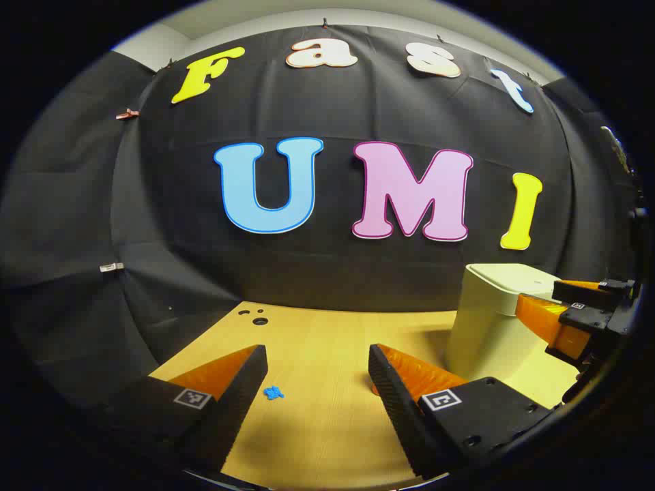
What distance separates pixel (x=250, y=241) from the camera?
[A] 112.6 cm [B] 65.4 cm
B
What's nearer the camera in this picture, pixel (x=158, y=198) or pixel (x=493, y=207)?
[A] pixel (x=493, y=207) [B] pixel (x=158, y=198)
A
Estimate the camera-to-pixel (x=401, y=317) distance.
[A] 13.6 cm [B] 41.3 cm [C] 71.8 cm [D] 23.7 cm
C
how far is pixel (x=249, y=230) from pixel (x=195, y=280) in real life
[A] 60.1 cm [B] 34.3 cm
B
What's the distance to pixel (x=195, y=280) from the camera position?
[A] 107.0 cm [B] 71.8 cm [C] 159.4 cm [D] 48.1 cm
B
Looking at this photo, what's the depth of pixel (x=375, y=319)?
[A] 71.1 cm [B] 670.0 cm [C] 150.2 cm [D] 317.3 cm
A
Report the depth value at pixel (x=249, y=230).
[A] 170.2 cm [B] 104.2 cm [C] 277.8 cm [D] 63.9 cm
D
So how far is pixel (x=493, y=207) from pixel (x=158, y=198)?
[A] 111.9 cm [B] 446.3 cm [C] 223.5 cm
A
